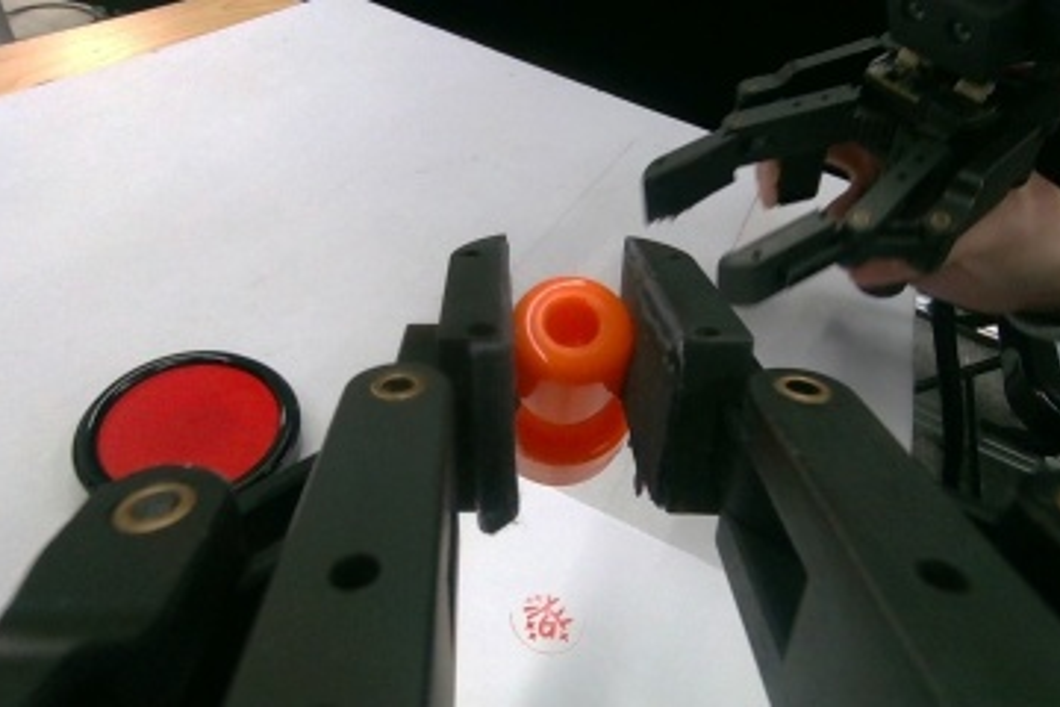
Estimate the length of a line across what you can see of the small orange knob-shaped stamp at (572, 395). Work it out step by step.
Real size ≈ 3.4 cm
Endpoints: (572, 278), (572, 481)
Size in the image = 481 - 278 = 203 px
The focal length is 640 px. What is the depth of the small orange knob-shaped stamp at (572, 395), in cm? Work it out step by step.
Distance = focal length × real size / size in the image = 640 × 3.4 / 203 = 10.7 cm
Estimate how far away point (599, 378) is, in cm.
9.8
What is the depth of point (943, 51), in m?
0.21
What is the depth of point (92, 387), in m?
0.23
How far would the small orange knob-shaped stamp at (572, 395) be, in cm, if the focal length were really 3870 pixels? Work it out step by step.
Distance = focal length × real size / size in the image = 3870 × 3.4 / 203 = 64.8 cm
